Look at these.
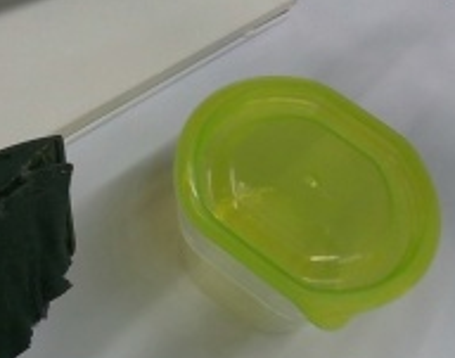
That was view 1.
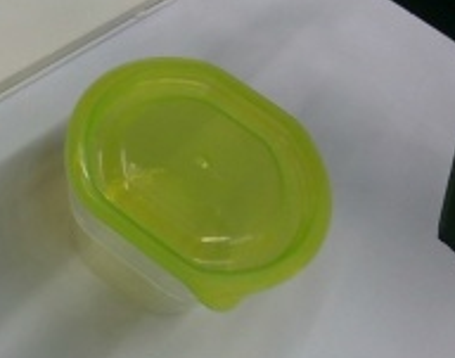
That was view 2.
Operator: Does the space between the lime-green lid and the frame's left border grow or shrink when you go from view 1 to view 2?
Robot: Shrink
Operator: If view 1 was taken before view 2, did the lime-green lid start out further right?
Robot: Yes
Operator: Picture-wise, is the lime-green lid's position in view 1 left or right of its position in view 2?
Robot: Right
